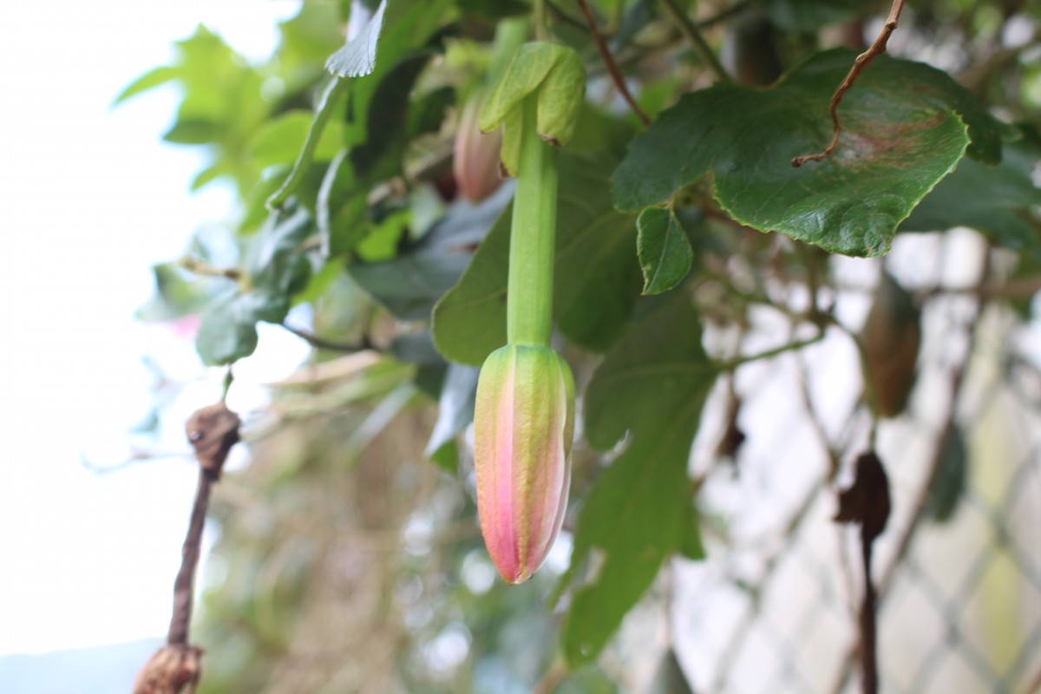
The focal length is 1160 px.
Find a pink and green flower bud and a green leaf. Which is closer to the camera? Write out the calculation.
Pink and green flower bud: at (524, 455), depth ≈ 21.5 cm
Green leaf: at (800, 124), depth ≈ 24.5 cm
Depths: 21.5 < 24.5
Closer: pink and green flower bud
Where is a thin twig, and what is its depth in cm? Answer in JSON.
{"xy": [189, 562], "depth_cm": 27.4}
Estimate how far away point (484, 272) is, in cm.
26.6
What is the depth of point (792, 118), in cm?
24.8
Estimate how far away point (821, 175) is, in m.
0.228
